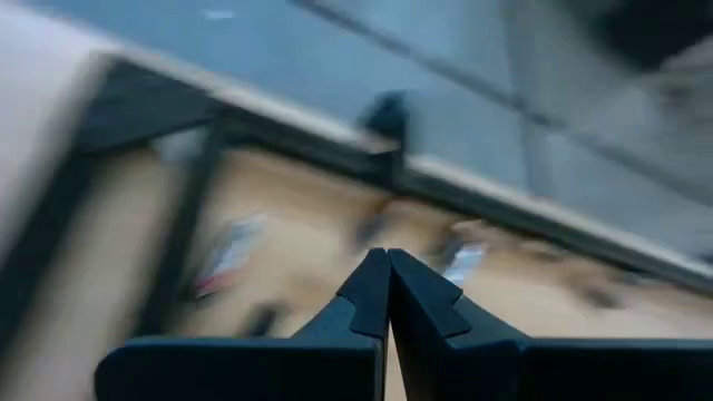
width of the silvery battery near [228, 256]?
For the silvery battery near [228, 256], the width is 0.8 inches.
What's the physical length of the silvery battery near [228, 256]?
A ruler laid along the silvery battery near [228, 256] would read about 2.1 inches.
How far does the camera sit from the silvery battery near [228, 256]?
The picture puts the silvery battery near [228, 256] at a depth of 8.0 inches.
